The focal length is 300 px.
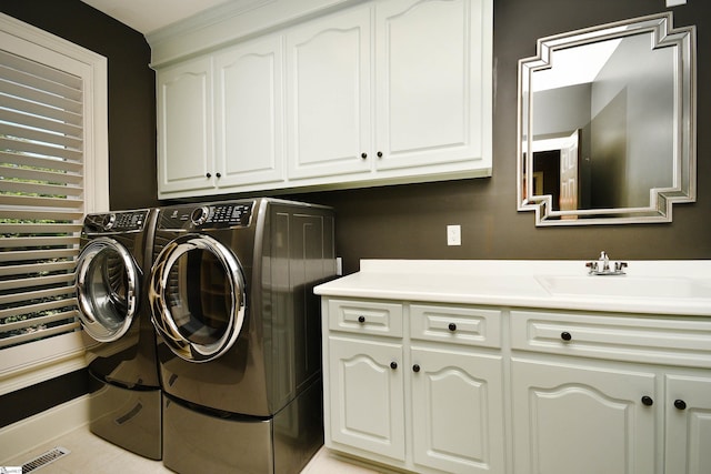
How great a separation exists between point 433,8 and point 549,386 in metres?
1.68

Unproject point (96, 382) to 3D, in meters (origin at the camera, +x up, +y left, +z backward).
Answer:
(-0.84, 1.49, -1.75)

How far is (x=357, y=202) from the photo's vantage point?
197cm

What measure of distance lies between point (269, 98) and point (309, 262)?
0.99 metres

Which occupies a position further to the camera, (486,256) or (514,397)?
(486,256)

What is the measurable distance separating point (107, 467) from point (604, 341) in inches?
89.0

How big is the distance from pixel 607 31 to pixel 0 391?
3512 mm

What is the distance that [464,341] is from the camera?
120cm

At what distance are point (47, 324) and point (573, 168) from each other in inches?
119

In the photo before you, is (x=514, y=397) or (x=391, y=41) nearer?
(x=514, y=397)

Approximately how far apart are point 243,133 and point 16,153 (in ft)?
3.78

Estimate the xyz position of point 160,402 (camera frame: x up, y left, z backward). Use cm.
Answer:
(-83, 97, -152)

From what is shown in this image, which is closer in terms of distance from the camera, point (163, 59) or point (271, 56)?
point (271, 56)

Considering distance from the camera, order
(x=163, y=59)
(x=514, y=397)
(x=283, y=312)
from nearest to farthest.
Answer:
1. (x=514, y=397)
2. (x=283, y=312)
3. (x=163, y=59)

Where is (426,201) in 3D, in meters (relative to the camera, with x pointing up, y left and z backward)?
(0.21, -0.42, -1.81)

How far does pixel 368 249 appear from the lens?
1950 mm

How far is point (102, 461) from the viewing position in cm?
155

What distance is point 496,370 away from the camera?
1.16 metres

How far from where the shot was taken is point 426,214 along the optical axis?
5.95 feet

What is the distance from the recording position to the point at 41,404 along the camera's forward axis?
1717 mm

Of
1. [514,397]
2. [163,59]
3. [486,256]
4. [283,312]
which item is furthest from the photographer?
[163,59]

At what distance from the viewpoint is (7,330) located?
5.10 feet

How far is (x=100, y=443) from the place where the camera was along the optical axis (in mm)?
1695
